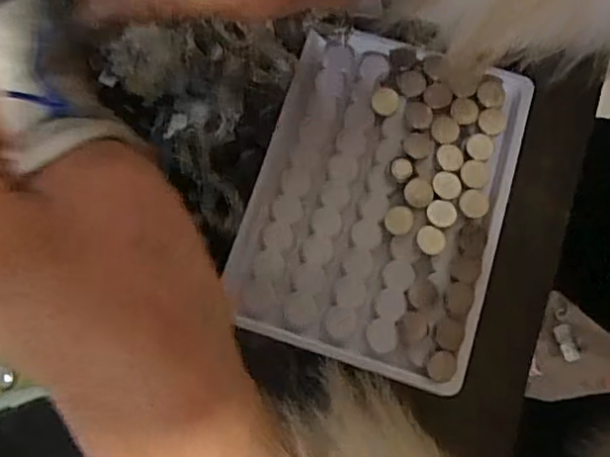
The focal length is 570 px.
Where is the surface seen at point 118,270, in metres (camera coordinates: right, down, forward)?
(-0.041, 0.009, 0.126)

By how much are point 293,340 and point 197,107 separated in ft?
0.369

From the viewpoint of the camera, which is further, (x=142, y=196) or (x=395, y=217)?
(x=395, y=217)

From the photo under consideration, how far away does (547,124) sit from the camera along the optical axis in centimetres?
24.5

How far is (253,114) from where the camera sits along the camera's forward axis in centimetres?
24.4

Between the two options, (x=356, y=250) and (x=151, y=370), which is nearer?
(x=151, y=370)

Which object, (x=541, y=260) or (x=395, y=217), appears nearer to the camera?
(x=395, y=217)

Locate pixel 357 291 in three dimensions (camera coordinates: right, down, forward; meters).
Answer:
(0.020, 0.023, 0.214)

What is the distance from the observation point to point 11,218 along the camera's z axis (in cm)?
12.3

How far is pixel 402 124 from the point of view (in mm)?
229

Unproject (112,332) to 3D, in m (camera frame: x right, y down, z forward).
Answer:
(-0.042, 0.023, 0.124)

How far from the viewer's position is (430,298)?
21.4 centimetres

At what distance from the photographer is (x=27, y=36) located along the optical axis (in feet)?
0.465

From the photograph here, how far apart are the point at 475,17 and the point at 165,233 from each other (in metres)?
0.129

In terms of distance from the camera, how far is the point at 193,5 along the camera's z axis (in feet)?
0.518

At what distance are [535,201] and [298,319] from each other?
0.117 m

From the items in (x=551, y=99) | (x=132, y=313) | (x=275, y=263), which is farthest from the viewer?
(x=551, y=99)

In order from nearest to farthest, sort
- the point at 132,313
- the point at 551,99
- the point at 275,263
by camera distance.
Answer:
the point at 132,313 → the point at 275,263 → the point at 551,99

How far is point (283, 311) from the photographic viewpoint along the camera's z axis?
8.38 inches

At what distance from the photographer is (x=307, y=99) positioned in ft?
0.768

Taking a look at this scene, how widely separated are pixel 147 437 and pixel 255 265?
0.096 meters

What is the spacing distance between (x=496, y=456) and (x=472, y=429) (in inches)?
0.49

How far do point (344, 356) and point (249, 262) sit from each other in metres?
0.049
